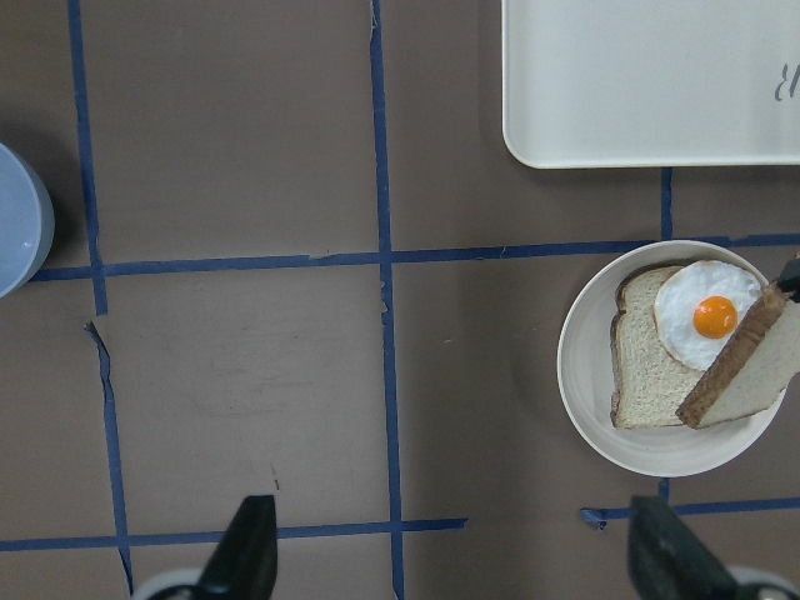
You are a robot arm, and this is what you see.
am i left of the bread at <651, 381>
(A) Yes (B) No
(A)
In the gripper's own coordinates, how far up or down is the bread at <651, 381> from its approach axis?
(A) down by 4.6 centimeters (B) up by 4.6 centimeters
(A)
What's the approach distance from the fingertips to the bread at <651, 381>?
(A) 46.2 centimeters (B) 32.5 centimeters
(B)
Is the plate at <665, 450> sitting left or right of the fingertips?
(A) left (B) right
(B)
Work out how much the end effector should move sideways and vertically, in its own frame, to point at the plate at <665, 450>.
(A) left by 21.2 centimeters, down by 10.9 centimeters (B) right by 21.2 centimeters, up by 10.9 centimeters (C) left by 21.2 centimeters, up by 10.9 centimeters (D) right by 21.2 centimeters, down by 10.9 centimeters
(D)
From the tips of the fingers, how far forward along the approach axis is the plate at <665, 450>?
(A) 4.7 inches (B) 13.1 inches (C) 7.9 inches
(B)
